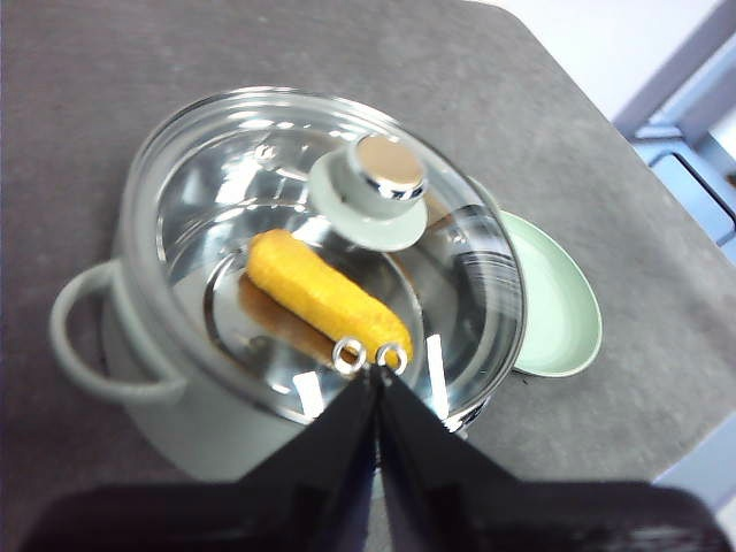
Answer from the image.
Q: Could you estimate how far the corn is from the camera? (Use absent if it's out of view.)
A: about 34.1 cm
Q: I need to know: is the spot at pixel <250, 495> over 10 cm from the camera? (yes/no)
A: no
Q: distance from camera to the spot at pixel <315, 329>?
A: about 35.0 cm
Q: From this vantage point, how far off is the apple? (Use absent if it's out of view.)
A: absent
